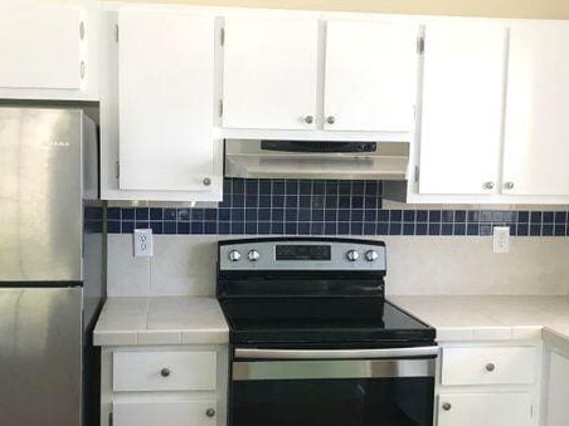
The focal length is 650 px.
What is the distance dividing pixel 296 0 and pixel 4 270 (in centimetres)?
163

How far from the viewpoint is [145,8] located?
2374 millimetres

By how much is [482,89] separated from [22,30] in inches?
68.8

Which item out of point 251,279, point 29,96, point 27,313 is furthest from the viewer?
point 251,279

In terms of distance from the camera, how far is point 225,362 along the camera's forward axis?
2.25 meters

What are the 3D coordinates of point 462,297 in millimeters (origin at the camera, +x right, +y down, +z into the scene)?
(790, 377, 2948)

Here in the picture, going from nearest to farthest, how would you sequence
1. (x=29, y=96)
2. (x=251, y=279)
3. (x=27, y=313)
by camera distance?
(x=27, y=313)
(x=29, y=96)
(x=251, y=279)

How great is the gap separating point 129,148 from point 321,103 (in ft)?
2.45

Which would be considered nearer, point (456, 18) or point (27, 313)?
point (27, 313)

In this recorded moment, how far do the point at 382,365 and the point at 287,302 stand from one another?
0.56 meters

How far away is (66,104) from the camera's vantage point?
2.44 m

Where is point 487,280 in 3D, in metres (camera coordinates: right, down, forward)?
(0.92, 0.31, 3.01)

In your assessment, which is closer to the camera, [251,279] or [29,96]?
[29,96]

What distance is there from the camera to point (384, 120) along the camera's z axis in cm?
254

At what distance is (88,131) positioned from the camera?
7.10ft

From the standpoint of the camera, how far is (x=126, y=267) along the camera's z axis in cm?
271

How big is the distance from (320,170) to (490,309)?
3.10ft

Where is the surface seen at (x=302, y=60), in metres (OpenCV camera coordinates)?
(0.07, -0.57, 2.47)

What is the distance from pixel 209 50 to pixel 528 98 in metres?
1.27

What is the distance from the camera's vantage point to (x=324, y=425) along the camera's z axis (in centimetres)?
230

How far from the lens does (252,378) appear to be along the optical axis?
7.25 ft

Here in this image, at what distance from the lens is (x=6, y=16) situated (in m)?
2.26
